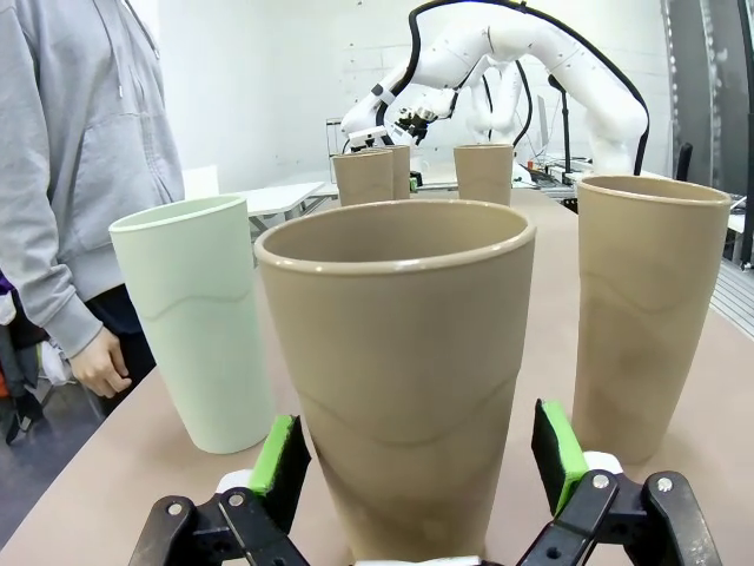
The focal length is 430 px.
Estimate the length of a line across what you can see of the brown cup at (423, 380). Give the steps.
Real size ≈ 6.5 cm
Edges: (293, 380), (515, 380)
Size in pixels = 515 - 293 = 222 px
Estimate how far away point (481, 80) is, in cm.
249.0
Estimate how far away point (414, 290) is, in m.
0.093
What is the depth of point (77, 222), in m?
0.508
